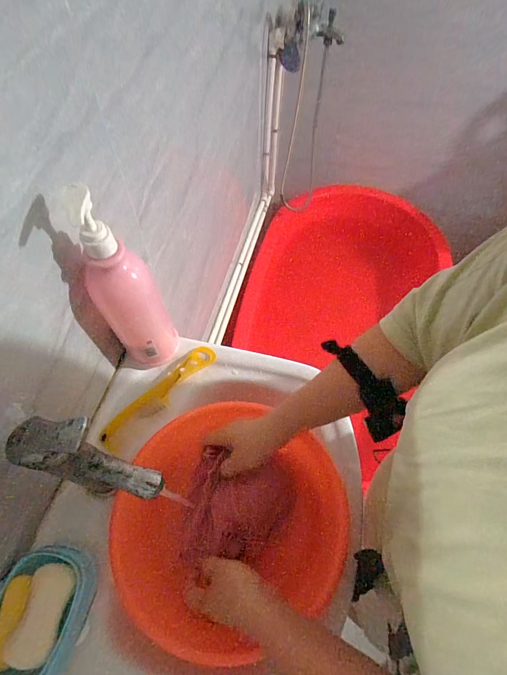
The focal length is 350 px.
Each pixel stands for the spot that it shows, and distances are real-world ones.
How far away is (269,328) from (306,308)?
216mm

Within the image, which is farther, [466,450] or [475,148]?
[475,148]

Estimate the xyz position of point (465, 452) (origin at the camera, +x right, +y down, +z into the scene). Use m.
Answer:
(0.137, 0.076, 0.214)

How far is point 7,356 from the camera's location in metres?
0.34

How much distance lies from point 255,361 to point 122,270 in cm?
24.0

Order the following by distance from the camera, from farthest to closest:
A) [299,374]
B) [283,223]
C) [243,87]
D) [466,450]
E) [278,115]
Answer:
[283,223] > [278,115] > [243,87] > [299,374] > [466,450]

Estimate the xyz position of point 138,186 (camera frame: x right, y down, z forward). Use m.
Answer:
(-0.155, -0.198, 0.502)

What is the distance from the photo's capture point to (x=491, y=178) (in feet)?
4.79

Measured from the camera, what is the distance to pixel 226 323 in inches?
51.51

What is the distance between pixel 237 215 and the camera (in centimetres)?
142.7

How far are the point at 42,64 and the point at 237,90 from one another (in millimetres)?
972

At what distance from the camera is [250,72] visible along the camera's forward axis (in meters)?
1.13

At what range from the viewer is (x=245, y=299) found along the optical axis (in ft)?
4.51

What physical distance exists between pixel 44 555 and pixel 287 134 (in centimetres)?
151.2

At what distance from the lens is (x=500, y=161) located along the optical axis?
141.3cm

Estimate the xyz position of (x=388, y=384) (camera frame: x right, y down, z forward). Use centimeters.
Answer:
(15.6, 5.7, 39.3)

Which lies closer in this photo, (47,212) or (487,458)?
(487,458)

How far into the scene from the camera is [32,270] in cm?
34.8

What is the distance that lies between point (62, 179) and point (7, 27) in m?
0.10

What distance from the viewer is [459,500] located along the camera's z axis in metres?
0.21

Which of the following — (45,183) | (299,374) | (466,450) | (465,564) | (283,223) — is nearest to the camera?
(465,564)

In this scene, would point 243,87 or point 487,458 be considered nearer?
point 487,458

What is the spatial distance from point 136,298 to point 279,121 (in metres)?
1.21
